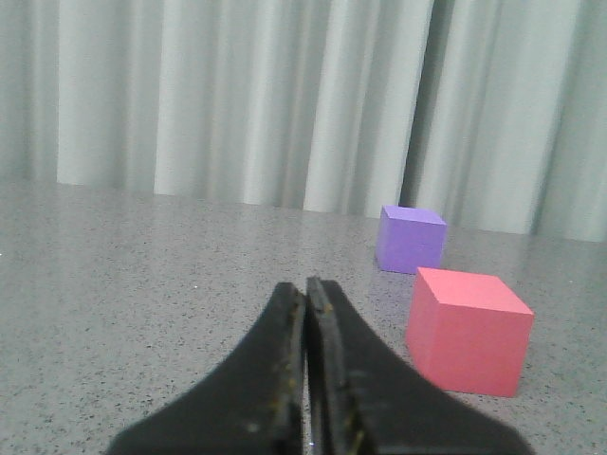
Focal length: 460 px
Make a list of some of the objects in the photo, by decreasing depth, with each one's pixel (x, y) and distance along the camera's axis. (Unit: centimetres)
1. purple box: [409, 239]; 49.4 cm
2. red box: [466, 332]; 29.6 cm

